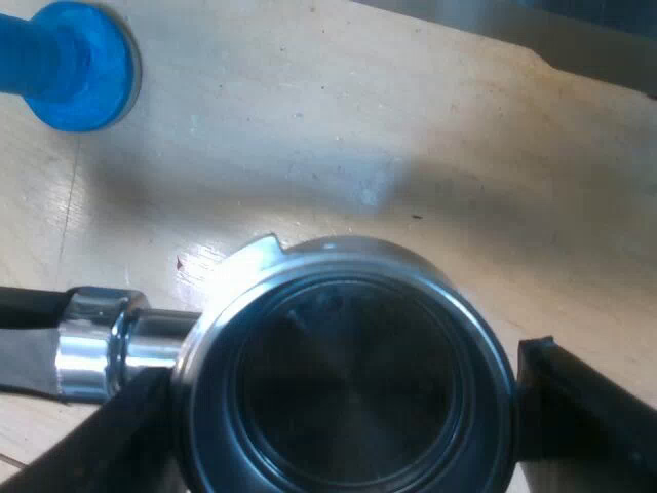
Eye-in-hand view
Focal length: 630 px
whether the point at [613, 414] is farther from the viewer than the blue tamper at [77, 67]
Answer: no
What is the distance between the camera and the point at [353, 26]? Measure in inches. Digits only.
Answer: 9.4
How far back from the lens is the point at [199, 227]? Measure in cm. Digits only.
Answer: 26.5
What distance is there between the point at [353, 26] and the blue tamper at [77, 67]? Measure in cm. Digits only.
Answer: 10.4
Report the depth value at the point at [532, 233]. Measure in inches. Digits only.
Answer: 9.4
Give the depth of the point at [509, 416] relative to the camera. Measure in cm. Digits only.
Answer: 10.7
